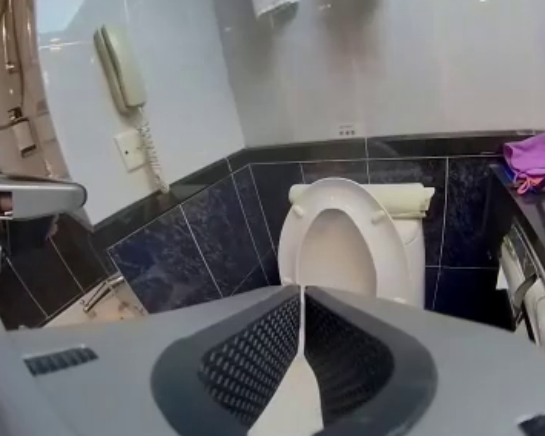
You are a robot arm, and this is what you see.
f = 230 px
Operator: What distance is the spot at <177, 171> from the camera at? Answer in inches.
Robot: About 25.6 inches from the camera.
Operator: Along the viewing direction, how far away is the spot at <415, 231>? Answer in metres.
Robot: 0.560 metres or so.
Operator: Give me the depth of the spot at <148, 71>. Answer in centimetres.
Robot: It's roughly 51.3 centimetres from the lens.
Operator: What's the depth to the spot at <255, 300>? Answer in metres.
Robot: I'd say 0.103 metres.
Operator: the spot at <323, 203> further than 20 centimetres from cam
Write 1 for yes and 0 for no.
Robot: 1
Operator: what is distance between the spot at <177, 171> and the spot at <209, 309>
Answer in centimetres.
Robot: Around 63.5 centimetres, point to point.
